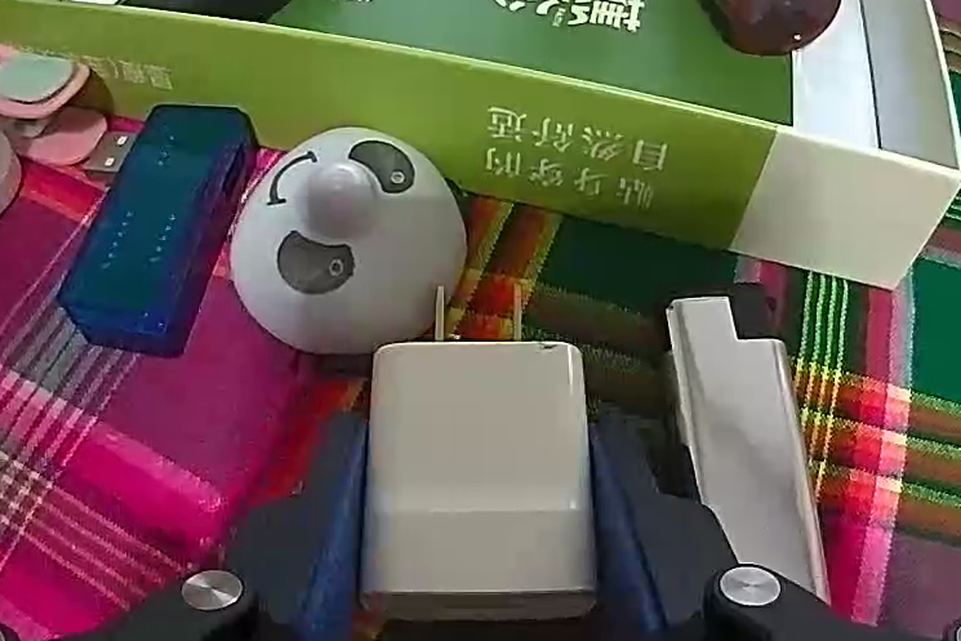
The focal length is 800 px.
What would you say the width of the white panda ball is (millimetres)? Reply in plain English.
About 38 millimeters across.
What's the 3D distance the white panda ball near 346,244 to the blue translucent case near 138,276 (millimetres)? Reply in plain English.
About 40 millimeters, straight-line.
